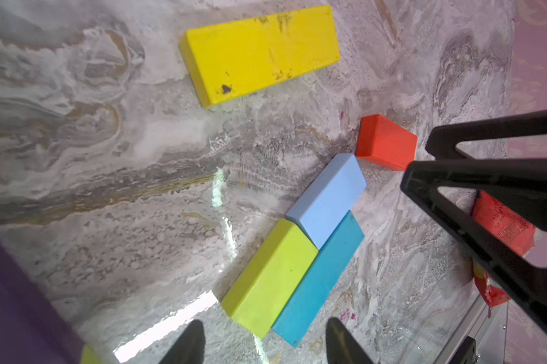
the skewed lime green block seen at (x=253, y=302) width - 33 millimeters.
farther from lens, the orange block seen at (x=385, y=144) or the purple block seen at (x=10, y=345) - The orange block.
